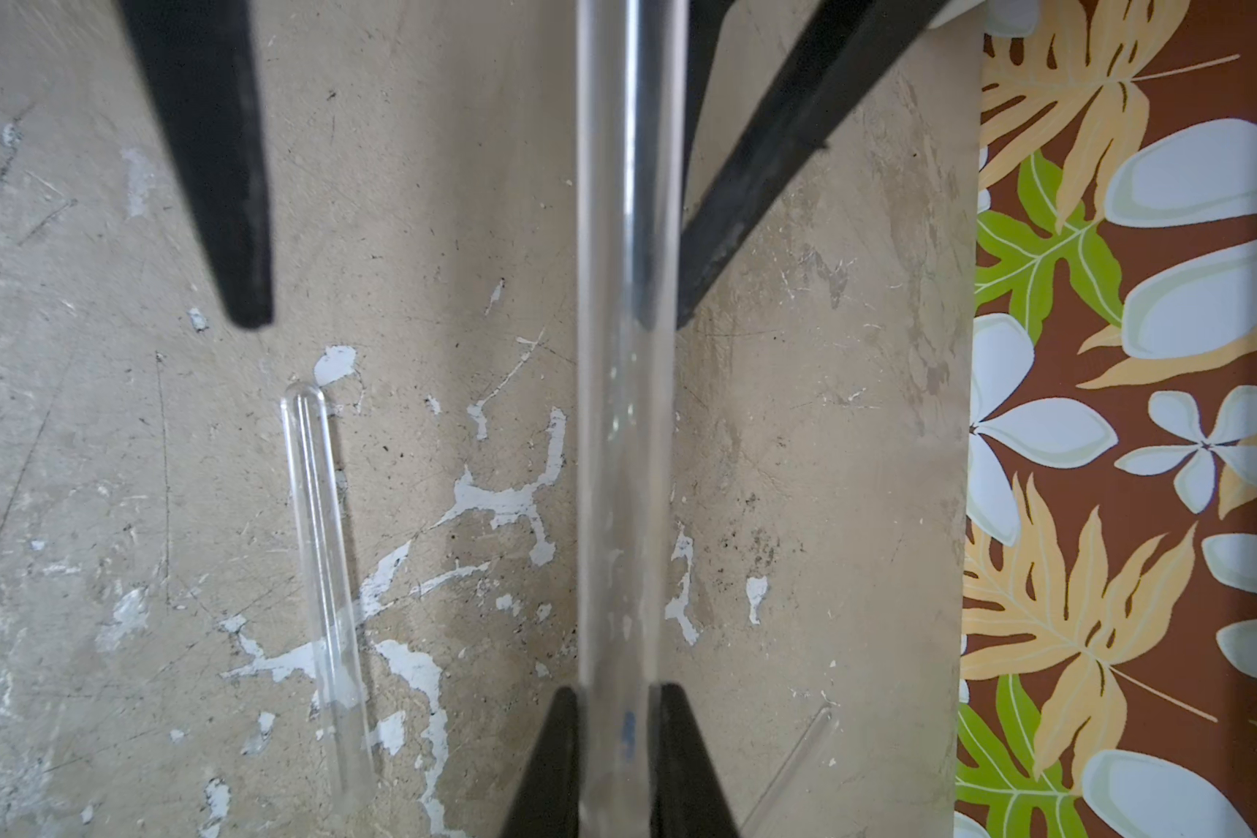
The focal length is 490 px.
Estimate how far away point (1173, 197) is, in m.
0.426
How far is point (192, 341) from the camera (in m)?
0.166
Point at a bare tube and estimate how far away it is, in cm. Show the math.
Pixel: (303, 404)
Edges: (298, 382), (356, 808)
Apparent size = √((356 - 298)² + (808 - 382)²) = 430 px
Actual size ≈ 15.8 cm
Depth = focal length · actual size / apparent size = 490 · 15.8 / 430 = 18.0 cm
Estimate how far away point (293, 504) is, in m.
0.183
